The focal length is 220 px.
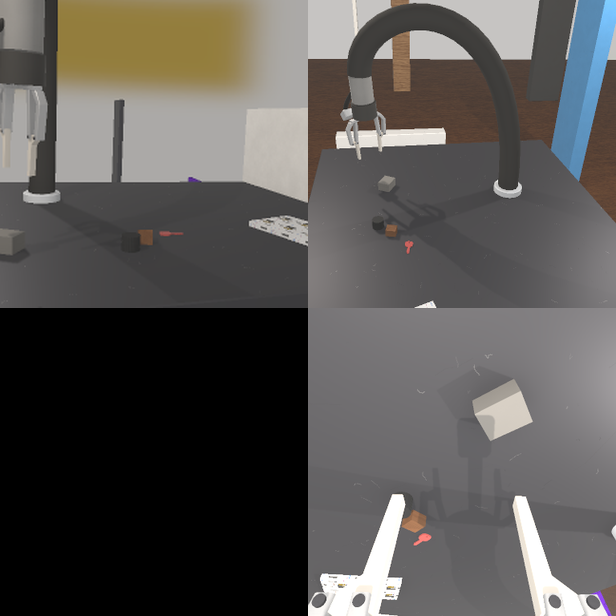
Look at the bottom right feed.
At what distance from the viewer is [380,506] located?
0.341 metres

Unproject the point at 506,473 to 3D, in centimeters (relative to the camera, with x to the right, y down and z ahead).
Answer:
(6.1, 1.6, 30.6)

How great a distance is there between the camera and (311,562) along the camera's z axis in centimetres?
45.3

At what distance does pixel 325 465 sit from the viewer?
280 millimetres

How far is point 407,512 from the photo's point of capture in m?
0.313

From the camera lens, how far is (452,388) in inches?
8.68

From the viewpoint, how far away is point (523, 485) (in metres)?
0.325

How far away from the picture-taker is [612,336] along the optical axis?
0.195 m

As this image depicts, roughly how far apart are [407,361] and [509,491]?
8.79 inches

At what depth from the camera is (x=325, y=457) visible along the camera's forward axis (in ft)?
0.891

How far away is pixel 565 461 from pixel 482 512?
0.150 meters

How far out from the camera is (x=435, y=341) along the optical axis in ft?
0.628

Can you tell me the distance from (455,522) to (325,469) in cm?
21.0

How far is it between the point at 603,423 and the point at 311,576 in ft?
2.077

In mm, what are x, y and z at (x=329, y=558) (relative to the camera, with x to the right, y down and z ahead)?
(-265, 193, 445)

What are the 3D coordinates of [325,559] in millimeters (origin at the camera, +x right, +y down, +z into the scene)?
(-272, 195, 447)

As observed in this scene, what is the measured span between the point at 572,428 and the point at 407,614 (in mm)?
783

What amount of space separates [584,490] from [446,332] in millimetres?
294
